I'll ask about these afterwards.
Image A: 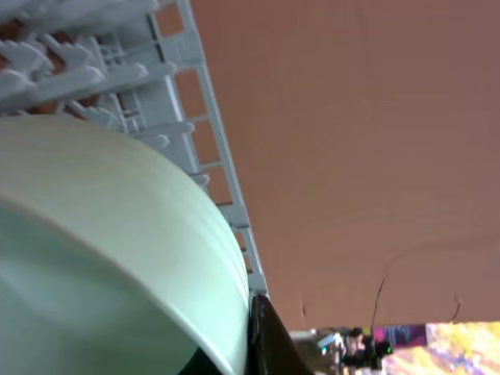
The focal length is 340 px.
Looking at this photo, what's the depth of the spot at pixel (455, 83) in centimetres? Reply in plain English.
In camera coordinates, the spot at pixel (455, 83) has a depth of 38.7 centimeters.

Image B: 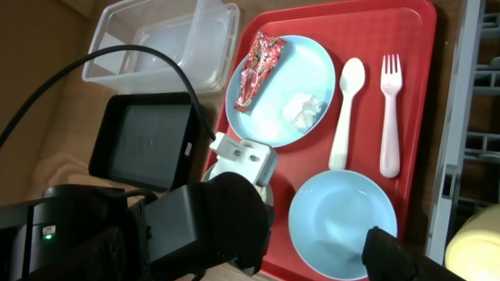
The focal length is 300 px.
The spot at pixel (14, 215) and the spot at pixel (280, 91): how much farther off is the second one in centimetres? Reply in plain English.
Subtracting the depth of the spot at pixel (14, 215) from that of the spot at pixel (280, 91) gives 28.9 centimeters.

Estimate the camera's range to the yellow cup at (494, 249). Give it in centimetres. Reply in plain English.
The distance from the camera to the yellow cup at (494, 249) comes out to 20.9 centimeters.

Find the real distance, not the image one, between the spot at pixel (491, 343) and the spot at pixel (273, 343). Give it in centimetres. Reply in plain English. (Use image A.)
The real-world distance between the spot at pixel (491, 343) and the spot at pixel (273, 343) is approximately 272.3 centimeters.

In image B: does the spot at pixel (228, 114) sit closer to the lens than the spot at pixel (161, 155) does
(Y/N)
Y

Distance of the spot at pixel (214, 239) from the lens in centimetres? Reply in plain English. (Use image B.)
The spot at pixel (214, 239) appears at a camera distance of 17.2 centimeters.

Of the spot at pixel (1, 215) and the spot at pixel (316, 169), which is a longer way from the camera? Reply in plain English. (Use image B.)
Out of the spot at pixel (1, 215) and the spot at pixel (316, 169), the one further from the camera is the spot at pixel (316, 169).

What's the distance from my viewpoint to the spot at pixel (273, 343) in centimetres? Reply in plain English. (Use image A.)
Judging by eye, the spot at pixel (273, 343) is 6.5 centimeters from the camera.

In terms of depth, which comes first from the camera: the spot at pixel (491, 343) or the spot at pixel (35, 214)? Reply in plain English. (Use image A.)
In the comparison between the spot at pixel (491, 343) and the spot at pixel (35, 214), the closer to the camera is the spot at pixel (35, 214).

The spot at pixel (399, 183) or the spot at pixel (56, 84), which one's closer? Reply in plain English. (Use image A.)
In the depth comparison of the spot at pixel (56, 84) and the spot at pixel (399, 183), the closer one is the spot at pixel (56, 84).

